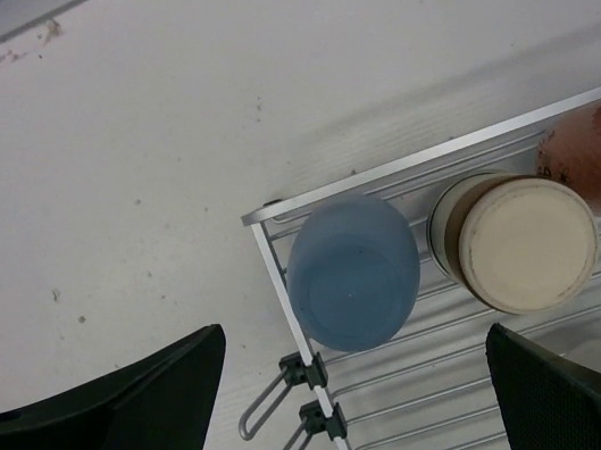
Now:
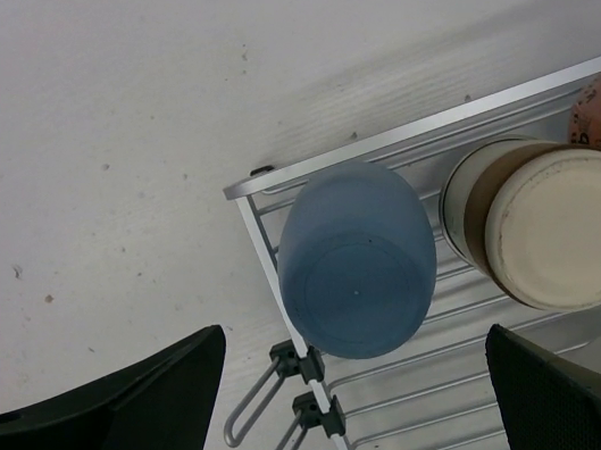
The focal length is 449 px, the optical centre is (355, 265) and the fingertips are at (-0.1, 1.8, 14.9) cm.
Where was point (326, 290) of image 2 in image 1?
[326, 292]
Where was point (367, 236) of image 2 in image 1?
[357, 247]
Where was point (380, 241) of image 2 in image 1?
[368, 251]
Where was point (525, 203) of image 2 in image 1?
[489, 223]
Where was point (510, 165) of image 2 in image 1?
[479, 192]
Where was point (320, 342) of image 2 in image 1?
[321, 338]
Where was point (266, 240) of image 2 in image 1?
[276, 261]
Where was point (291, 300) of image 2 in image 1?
[297, 301]
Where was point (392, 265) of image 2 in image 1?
[379, 270]
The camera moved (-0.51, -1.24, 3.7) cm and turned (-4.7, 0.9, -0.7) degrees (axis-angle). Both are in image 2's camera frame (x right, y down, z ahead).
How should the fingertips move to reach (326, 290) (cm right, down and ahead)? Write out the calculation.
Match in image 1: (326, 292)
Lens distortion: small
Corrected for the turn = (326, 292) rotated by (4.7, -0.9, 0.7) degrees = (319, 255)
Parallax in y = 255 - 290 = -35 px
Pixels from centre = 255 - 265 = -10 px
Depth = (focal length × move down - pixels from centre × move ahead) / parallax = (449 × (-1.24) - (-10) × 3.7) / (-35) = (-556.76 - (-37)) / (-35) = -519.76 / (-35) = 14.9 cm
Right of the camera = (x - centre x) × depth / focal length = (326 - 355) × 14.9 / 449 = -1.0 cm
Down from the camera = (y - centre y) × depth / focal length = (290 - 265) × 14.9 / 449 = 0.8 cm
Offset = (right, down, depth) - fingertips = (-1.0, 0.8, 14.9) - (-0.1, 1.8, 14.9) = (-0.9, -1.0, 0.0) cm
Between the fingers? maybe
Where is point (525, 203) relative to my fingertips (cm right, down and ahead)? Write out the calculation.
Match in image 1: (489, 223)
Lens distortion: small
Corrected for the turn = (489, 223) rotated by (4.7, -0.9, 0.7) degrees = (484, 187)
Parallax in x = 484 - 525 = -41 px
Pixels from centre = 484 - 355 = 129 px
Depth = (focal length × move right - pixels from centre × move ahead) / parallax = (449 × (-0.51) - 129 × 3.7) / (-41) = (-228.99 - 477.3) / (-41) = -706.29 / (-41) = 17.2 cm
Right of the camera = (x - centre x) × depth / focal length = (525 - 355) × 17.2 / 449 = 6.5 cm
Down from the camera = (y - centre y) × depth / focal length = (203 - 265) × 17.2 / 449 = -2.4 cm
Offset = (right, down, depth) - fingertips = (6.5, -2.4, 17.2) - (-0.1, 1.8, 14.9) = (6.6, -4.2, 2.3) cm
Between the fingers? no
